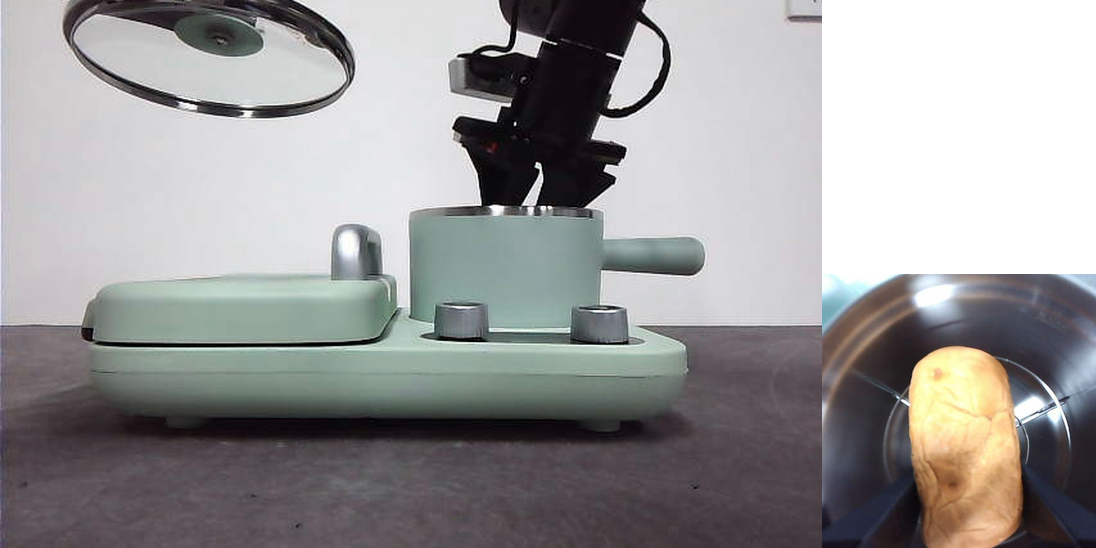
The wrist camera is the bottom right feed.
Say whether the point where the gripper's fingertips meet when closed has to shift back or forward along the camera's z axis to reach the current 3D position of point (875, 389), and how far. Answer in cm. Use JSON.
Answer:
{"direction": "forward", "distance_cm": 2.0}

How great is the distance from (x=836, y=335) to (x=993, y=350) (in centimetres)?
8.0

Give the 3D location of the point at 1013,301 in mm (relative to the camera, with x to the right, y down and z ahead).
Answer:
(26, -52, 121)

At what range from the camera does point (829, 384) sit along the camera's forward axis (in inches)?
4.59

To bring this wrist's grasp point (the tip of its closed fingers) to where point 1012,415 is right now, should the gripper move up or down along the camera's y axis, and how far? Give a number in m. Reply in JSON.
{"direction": "up", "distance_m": 0.027}

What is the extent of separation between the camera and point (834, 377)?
4.73 inches

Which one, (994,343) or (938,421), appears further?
(994,343)

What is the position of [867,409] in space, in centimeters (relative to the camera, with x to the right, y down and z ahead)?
(-5.0, -0.1, 14.3)

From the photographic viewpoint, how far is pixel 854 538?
0.226ft

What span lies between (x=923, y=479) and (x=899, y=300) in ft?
0.257

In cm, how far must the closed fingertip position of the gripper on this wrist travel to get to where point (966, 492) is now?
2.9

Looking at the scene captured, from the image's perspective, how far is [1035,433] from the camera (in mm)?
171

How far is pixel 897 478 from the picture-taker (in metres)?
0.165

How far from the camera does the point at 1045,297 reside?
11.5 cm

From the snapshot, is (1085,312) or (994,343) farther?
(994,343)

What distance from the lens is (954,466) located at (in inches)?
3.73

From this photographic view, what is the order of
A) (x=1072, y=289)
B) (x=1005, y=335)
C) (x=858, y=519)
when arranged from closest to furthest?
1. (x=858, y=519)
2. (x=1072, y=289)
3. (x=1005, y=335)

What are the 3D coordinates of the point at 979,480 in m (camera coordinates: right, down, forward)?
(0.007, 0.026, 0.095)

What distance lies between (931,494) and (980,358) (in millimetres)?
58

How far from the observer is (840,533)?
0.072 metres

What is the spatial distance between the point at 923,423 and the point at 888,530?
0.124 feet

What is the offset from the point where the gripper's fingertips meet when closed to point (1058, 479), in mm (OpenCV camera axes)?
(56, 13, 36)

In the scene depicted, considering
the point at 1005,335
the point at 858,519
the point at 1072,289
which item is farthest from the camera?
the point at 1005,335

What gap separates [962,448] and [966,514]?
2.4 centimetres

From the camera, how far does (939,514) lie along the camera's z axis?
9.4 centimetres
